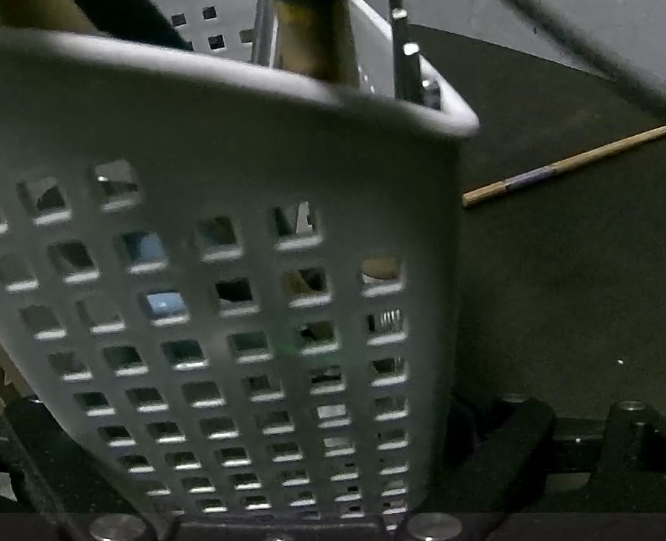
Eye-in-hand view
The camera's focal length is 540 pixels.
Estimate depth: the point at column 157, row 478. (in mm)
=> Approx. 94 mm
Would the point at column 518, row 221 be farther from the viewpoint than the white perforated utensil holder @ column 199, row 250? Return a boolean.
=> True
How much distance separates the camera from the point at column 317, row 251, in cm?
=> Approx. 6.7 cm
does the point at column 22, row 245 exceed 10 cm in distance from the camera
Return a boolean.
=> False
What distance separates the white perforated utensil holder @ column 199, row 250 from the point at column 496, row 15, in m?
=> Approx. 0.579 m
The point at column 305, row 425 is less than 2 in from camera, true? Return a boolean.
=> False
